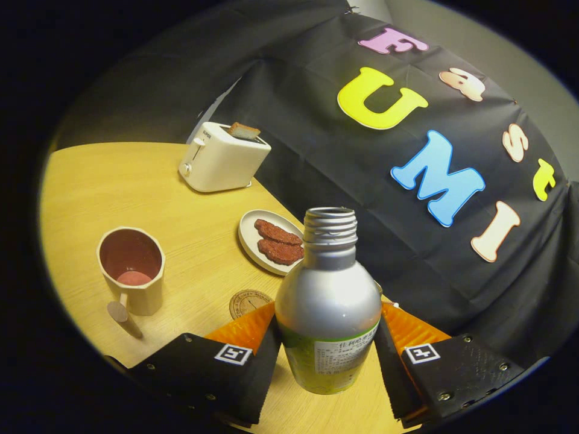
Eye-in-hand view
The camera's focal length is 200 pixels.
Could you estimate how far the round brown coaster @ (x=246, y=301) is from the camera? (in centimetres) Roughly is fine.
28 centimetres.
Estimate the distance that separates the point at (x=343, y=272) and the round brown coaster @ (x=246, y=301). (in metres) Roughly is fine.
0.24 metres.
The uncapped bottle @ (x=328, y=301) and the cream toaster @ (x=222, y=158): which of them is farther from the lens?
The cream toaster.
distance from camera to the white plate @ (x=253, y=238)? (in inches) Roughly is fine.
17 inches.
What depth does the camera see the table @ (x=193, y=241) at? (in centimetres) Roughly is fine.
34 centimetres.
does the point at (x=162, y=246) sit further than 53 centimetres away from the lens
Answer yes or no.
No.
